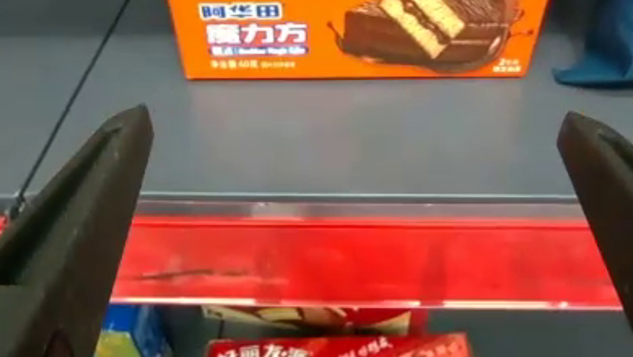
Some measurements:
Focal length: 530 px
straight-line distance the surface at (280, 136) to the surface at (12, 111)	0.137 m
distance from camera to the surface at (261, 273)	0.230 m
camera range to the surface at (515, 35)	0.256 m
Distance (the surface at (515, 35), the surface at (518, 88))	0.028 m
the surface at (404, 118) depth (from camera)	0.255 m
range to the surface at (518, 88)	0.268 m
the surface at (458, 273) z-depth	0.224 m
